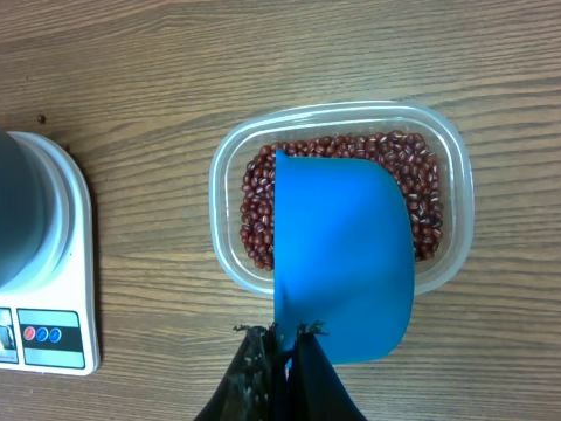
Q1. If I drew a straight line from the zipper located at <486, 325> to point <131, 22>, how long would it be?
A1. Not in the image

Q2. Is the red-brown beans located at <257, 199> less than 15 centimeters from the camera?
A2. No

Q3. For the log: distance between point <50, 329> and point <28, 241>?
A3. About 9.8 centimeters

